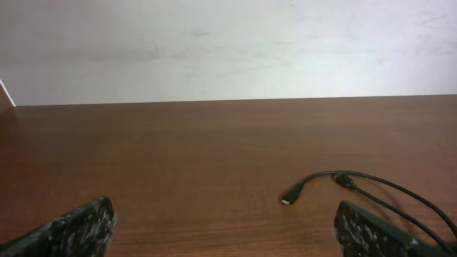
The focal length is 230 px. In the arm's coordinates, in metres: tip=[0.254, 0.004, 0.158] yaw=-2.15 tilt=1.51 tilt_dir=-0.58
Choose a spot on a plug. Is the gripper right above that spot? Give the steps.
Plug: at (290, 198)
Spot straight below the gripper: below the image
Error right in the image ≈ 0.081 m
Error up in the image ≈ 0.167 m
Image right, in the arm's axes = (cos(yaw), sin(yaw)) = (cos(-2.15), sin(-2.15)) = (-0.547, -0.837)
Image up, in the arm's axes = (-sin(yaw), cos(yaw)) = (0.837, -0.547)
Move = error right × image right + error up × image up = 0.081 × (-0.547, -0.837) + 0.167 × (0.837, -0.547) = (0.095, -0.159) m
Target = tip + move = (0.254, 0.004) + (0.095, -0.159) = (0.349, -0.155) m
Length of the move = √(0.095² + (-0.159)²) = 0.185 m
Lined up (within 0.02 m)? 0.185 ≥ 0.02, so no
